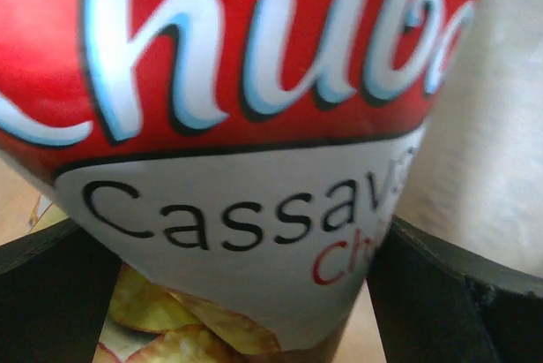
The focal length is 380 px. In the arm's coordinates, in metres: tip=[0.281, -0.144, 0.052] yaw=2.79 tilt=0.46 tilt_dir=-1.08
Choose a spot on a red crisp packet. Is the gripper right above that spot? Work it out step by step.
Red crisp packet: at (253, 204)
Going straight down, the gripper lands at: (241, 199)
Error right in the image ~ 0.027 m
Error up in the image ~ 0.051 m
Image right, in the arm's axes = (cos(yaw), sin(yaw)) = (cos(2.79), sin(2.79)) = (-0.939, 0.344)
Image up, in the arm's axes = (-sin(yaw), cos(yaw)) = (-0.344, -0.939)
Move = error right * image right + error up * image up = 0.027 * (-0.939, 0.344) + 0.051 * (-0.344, -0.939) = (-0.043, -0.039) m
New position = tip + move = (0.281, -0.144) + (-0.043, -0.039) = (0.238, -0.183) m
Length of the move = sqrt((-0.043)**2 + (-0.039)**2) = 0.058 m
Lined up (within 0.02 m)? 0.058 >= 0.02, so no
